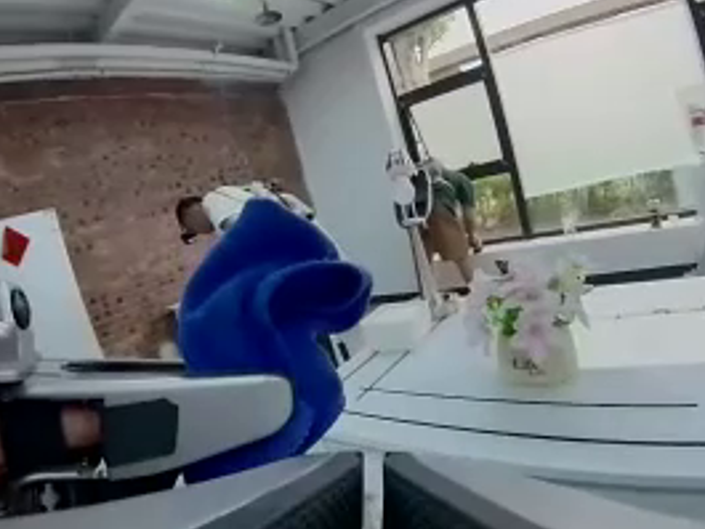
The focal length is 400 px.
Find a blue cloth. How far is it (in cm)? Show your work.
Pixel: (262, 328)
Opposite edges: (179, 327), (337, 365)
Size in pixels = sqrt((337 - 179)**2 + (365 - 327)**2) = 163 px
True size ~ 7.2 cm
Depth = focal length * true size / size in pixels = 400 * 7.2 / 163 = 17.7 cm
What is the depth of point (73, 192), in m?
2.354
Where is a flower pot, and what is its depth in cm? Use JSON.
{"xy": [533, 322], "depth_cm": 51.5}
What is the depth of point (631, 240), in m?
2.741
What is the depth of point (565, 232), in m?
3.213
